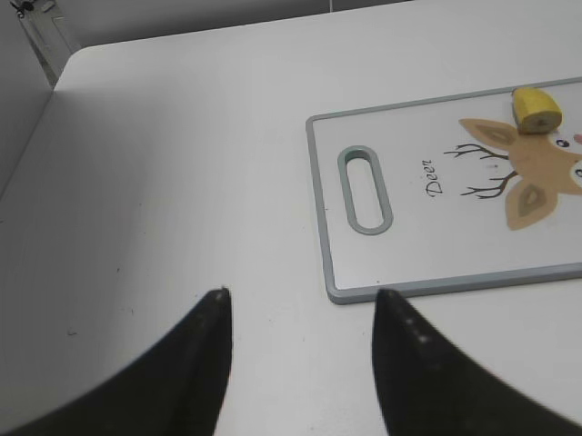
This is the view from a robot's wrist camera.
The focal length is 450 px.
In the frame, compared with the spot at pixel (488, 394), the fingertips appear higher.
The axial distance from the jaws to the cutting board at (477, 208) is 26.6 centimetres.
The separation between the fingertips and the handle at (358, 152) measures 35.1 centimetres.
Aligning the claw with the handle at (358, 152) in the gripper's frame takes 6.3 centimetres right and 3.9 centimetres down.
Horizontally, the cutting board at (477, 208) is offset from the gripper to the right.
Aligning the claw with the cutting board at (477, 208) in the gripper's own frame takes 15.8 centimetres right and 6.9 centimetres down.
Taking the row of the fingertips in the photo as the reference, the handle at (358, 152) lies above it.
